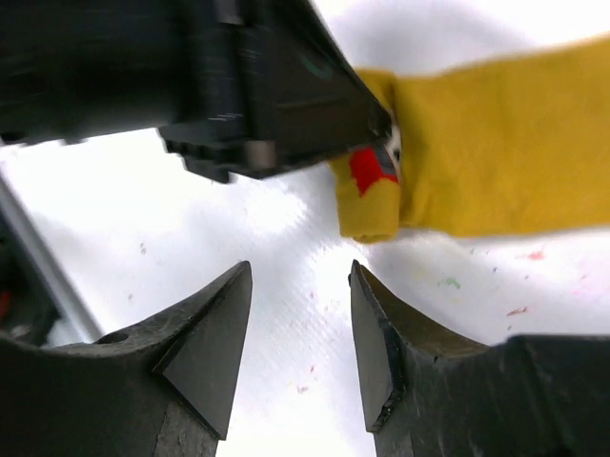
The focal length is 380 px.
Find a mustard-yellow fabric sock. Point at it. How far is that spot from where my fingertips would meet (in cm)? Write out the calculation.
Where the fingertips would meet: pixel (299, 273), depth ≈ 14.9 cm
Mustard-yellow fabric sock: pixel (507, 137), depth ≈ 17.3 cm
Ahead = object depth - fingertip depth = 17.3 - 14.9 = 2.4 cm
Right of the fingertips ≈ 9.6 cm
Down from the fingertips ≈ -6.0 cm
Straight-line distance = √(ahead² + right² + down²) = √(2.4² + 9.6² + (-6.0)²) = 11.6 cm
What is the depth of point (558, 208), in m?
0.165
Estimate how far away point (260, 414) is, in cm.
23.4
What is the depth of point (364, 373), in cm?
11.0
